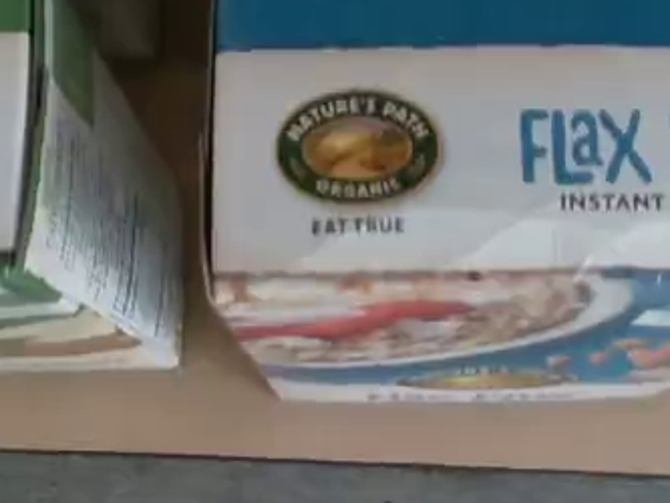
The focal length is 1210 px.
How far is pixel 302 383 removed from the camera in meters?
0.35

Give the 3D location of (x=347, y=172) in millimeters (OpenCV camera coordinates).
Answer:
(2, -14, 218)

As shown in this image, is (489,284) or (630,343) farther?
(630,343)

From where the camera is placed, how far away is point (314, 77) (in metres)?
0.22

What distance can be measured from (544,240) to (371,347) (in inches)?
3.18

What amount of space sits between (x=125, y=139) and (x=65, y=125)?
0.07 metres

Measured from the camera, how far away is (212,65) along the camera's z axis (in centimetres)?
22.6

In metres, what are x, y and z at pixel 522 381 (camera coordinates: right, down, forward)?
(0.052, 0.036, 0.336)

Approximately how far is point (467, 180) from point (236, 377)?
0.22 meters

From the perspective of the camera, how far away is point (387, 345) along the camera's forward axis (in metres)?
0.28

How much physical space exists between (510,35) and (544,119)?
0.02 m

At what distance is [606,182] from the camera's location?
0.22m

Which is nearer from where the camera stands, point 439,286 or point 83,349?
point 439,286

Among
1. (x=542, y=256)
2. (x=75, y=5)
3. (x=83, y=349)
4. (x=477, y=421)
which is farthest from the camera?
(x=477, y=421)

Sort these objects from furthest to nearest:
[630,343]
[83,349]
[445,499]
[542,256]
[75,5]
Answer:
[445,499]
[75,5]
[83,349]
[630,343]
[542,256]

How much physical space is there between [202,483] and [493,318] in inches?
10.34

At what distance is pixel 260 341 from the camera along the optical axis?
0.27 m

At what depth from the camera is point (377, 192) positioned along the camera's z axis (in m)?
0.22

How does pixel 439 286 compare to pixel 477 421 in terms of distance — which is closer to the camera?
pixel 439 286

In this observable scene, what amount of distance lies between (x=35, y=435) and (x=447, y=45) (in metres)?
0.25

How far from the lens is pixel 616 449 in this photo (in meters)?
0.42

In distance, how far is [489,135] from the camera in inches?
8.59

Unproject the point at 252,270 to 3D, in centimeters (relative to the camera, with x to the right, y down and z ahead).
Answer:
(-1.5, 0.3, 21.6)
